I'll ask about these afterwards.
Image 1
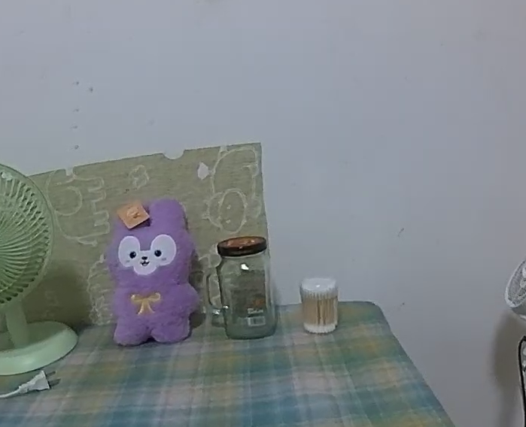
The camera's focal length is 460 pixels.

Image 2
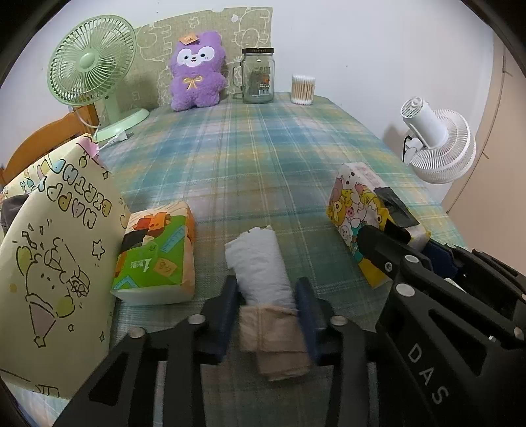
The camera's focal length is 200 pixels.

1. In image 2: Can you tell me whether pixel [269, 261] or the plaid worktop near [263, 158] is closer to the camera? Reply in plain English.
Pixel [269, 261].
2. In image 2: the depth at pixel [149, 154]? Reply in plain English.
The camera is 0.246m from pixel [149, 154].
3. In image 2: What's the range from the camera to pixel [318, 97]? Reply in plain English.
Pixel [318, 97] sits about 0.463m away.
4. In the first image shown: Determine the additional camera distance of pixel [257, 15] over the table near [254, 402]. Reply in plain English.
Around 0.222m deeper.
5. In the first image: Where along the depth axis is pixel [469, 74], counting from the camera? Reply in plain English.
About 0.730m from the camera.
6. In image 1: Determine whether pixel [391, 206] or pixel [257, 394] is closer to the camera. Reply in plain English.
Pixel [257, 394], it seems.
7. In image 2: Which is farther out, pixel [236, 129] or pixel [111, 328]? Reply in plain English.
I'd go with pixel [236, 129].
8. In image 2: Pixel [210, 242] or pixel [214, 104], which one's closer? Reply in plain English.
Pixel [210, 242], I think.
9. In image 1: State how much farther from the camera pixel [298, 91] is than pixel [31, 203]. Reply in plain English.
Roughly 0.154m.
